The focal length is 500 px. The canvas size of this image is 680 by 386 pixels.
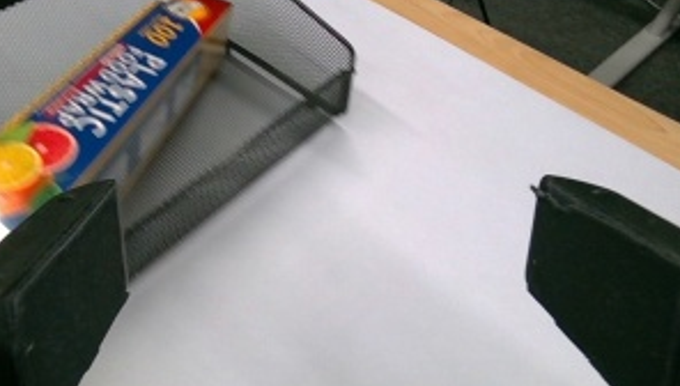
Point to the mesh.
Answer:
(286, 104)

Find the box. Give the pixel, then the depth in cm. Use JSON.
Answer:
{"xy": [83, 109], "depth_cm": 27.5}

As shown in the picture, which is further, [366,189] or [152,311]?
[366,189]

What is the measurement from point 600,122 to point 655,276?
0.411 metres

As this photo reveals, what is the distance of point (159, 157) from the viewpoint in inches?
14.51

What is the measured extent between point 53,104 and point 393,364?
9.73 inches

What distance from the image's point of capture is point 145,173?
0.357m

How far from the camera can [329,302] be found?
0.314m

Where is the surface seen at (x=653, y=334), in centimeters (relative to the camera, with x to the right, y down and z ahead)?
(4.4, 2.0, 7.6)

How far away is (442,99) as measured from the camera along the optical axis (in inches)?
16.77

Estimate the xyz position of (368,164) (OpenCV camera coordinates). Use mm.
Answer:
(20, -22, 380)

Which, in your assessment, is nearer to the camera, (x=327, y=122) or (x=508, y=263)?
(x=508, y=263)

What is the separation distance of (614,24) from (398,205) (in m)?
1.649

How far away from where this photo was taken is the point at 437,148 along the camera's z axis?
1.293 ft

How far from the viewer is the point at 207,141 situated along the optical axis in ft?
1.248

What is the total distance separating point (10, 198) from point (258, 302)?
0.497 ft

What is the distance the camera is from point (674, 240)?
7.8cm

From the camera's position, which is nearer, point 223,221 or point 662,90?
point 223,221

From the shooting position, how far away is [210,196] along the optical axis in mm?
317
